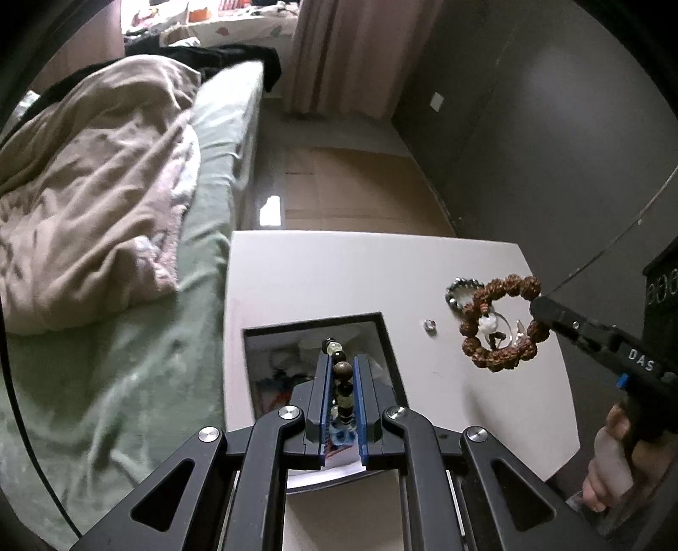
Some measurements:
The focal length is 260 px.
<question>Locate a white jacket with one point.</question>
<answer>Not in frame</answer>
<question>Give a pixel on a green sheet, and its distance along the optical axis in centimetres.</question>
<answer>(x=127, y=360), 18.2 cm</answer>
<question>Find an open black-rimmed box and give the pixel.</question>
<answer>(x=382, y=335)</answer>
